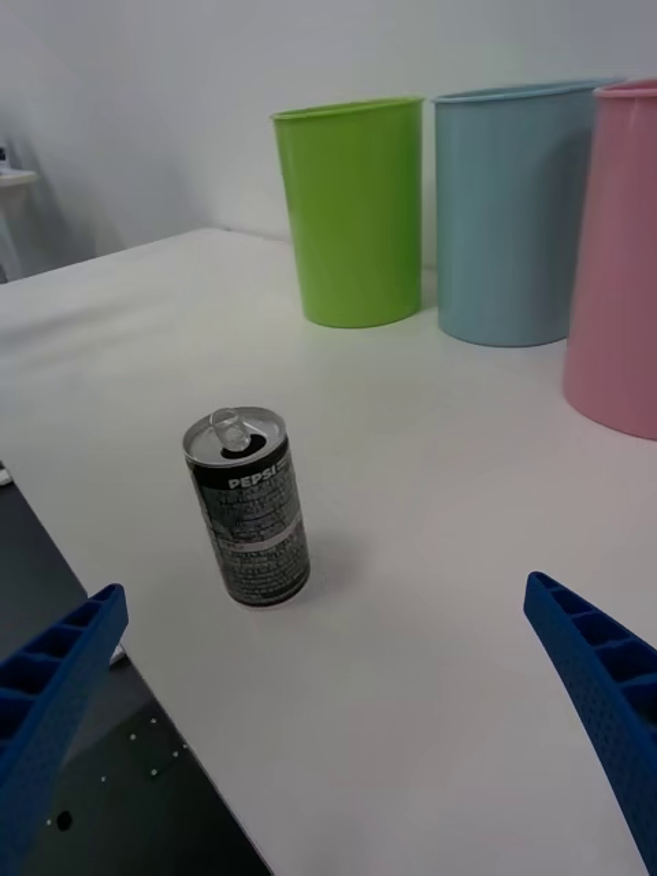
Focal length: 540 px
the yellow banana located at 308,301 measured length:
no yellow banana in view
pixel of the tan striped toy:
no tan striped toy in this image
